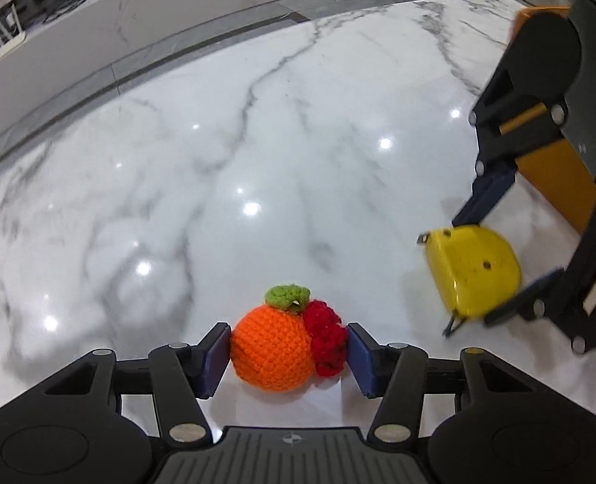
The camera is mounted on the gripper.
**Could you work out the distance between the spot at x=321, y=322 and the spot at x=508, y=108?
A. 18 centimetres
B. 12 centimetres**
B

**Could you work out the distance between the spot at x=575, y=376 and the spot at x=164, y=219?
A. 27 centimetres
B. 39 centimetres
C. 56 centimetres
D. 19 centimetres**
A

**Could you work out the distance between the spot at x=236, y=277 and the spot at x=129, y=372?
A. 20 centimetres
B. 39 centimetres
C. 11 centimetres**
C

**Along the viewing direction, how far away is the spot at x=575, y=376?
A. 31 centimetres
B. 14 centimetres**
B

**What's the camera depth reading for the spot at x=56, y=81?
A. 34 centimetres
B. 177 centimetres
C. 59 centimetres
D. 102 centimetres**
D

**What is the depth value of the spot at x=236, y=277?
A. 9 centimetres
B. 19 centimetres**
B

**Give me the range from the camera to the spot at x=129, y=372.
A. 39 centimetres
B. 9 centimetres
C. 18 centimetres
D. 82 centimetres**
B

**What depth does the camera see the spot at x=164, y=219 at?
A. 31 centimetres
B. 15 centimetres
C. 22 centimetres**
C

